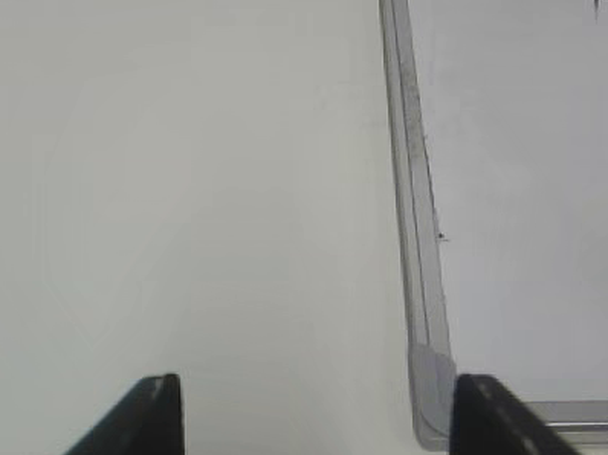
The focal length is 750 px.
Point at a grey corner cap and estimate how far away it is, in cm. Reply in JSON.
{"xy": [433, 370], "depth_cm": 37.3}
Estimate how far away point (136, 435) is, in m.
0.096
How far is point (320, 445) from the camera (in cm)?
35.9
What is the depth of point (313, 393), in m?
0.375
